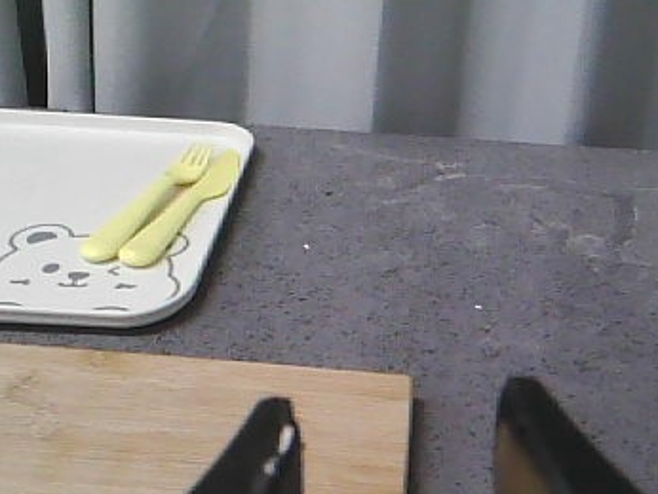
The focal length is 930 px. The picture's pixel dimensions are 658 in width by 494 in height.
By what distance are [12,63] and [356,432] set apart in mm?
503

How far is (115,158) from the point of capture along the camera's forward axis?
674mm

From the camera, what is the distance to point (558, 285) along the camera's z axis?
0.54 meters

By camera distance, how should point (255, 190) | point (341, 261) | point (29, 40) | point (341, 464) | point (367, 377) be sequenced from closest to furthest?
1. point (341, 464)
2. point (367, 377)
3. point (341, 261)
4. point (255, 190)
5. point (29, 40)

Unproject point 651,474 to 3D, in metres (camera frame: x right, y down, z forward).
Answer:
(0.140, 0.099, 0.406)

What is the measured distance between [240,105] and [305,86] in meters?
0.06

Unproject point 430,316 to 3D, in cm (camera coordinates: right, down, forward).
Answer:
(5.6, 3.8, 51.2)

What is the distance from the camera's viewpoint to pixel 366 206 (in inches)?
24.72

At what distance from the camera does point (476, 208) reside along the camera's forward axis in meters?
0.63

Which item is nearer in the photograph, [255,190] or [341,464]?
[341,464]

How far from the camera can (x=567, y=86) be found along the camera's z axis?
2.369 ft

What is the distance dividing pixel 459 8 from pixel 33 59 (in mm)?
347

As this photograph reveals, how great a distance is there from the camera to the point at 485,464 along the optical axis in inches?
16.10

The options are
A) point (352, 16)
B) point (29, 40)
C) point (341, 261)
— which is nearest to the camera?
point (341, 261)

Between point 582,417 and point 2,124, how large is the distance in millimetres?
488

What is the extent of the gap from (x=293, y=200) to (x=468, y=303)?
16.0 centimetres

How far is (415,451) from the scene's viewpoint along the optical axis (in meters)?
0.42

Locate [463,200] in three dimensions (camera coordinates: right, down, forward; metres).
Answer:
(0.092, -0.032, 0.637)

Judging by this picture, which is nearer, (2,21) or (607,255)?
(607,255)

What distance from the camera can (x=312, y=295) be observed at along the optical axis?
0.53 metres

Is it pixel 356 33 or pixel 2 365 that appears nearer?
pixel 2 365

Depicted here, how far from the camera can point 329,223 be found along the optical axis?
0.60 metres

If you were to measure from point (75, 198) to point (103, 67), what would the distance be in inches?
6.86
